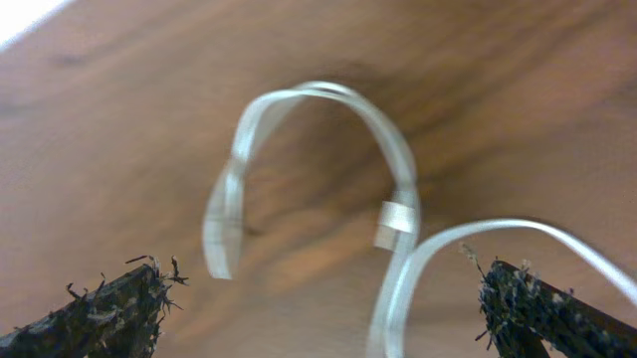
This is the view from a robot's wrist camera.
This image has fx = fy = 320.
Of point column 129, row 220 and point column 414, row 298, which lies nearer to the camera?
point column 414, row 298

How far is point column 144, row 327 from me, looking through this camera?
0.086 m

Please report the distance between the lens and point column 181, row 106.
0.256 m

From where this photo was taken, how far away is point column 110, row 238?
0.244 m

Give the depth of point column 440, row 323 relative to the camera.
0.170 m

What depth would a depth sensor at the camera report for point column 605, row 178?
0.165 m

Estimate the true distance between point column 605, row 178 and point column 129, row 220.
0.303 m

